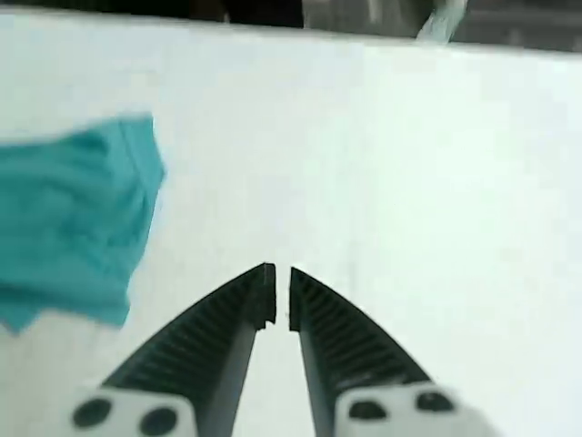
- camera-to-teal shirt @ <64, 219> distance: 335 mm.
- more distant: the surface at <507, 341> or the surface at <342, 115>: The surface at <342, 115>.
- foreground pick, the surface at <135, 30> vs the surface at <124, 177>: The surface at <124, 177>.
